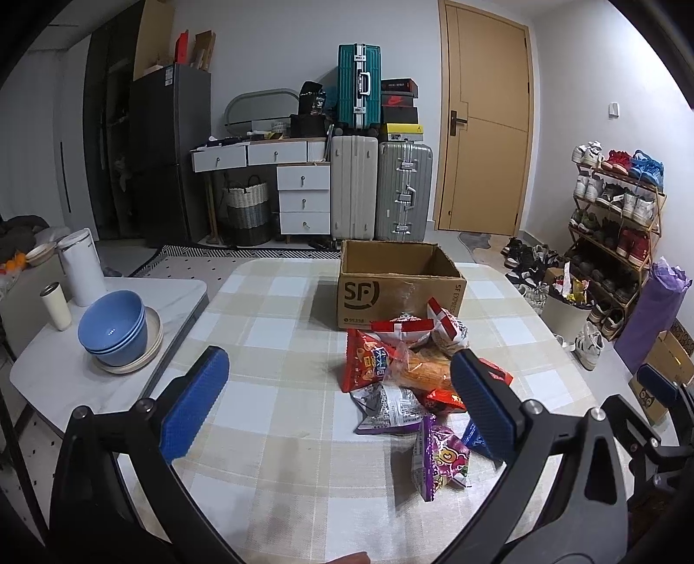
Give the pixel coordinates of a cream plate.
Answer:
(154,336)

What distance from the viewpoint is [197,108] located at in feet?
6.082

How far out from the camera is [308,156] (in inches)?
76.86

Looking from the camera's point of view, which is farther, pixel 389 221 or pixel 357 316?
pixel 389 221

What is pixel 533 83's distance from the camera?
6.207ft

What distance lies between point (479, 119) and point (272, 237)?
2.518 meters

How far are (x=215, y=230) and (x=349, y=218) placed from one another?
1286mm

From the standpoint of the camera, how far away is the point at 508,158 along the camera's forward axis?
2427 mm

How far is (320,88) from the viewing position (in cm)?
180.7

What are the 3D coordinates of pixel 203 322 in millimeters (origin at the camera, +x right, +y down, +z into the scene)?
(-294, 103, 504)

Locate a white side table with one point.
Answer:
[48, 373]

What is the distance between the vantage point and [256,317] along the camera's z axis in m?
0.524

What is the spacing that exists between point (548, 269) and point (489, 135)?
5.462 ft

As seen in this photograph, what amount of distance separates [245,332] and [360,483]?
346 millimetres

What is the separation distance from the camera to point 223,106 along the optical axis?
2.126m

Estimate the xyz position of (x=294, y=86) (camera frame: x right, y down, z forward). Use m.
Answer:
(-0.457, -1.791, 2.061)

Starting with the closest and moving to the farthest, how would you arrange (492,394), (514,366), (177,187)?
(492,394) < (514,366) < (177,187)

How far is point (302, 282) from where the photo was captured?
655 mm

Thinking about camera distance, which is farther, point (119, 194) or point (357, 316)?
point (119, 194)
